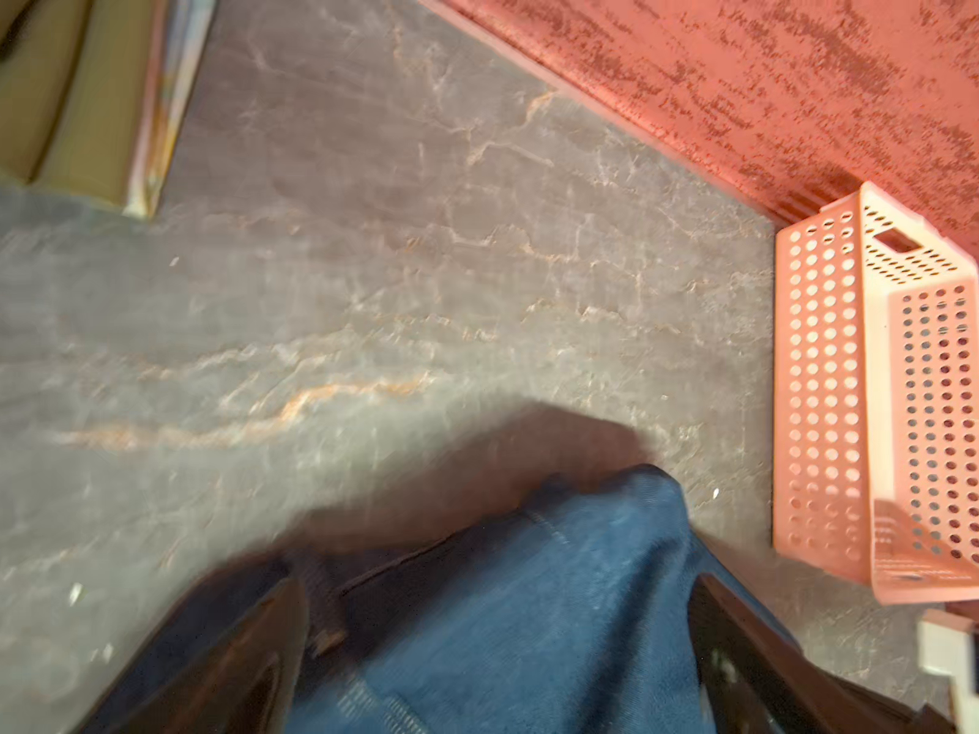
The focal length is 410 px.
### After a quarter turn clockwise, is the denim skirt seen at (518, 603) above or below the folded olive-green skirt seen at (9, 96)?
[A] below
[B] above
A

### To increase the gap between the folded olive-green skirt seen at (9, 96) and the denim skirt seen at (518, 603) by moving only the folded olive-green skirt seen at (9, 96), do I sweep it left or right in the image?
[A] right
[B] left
B

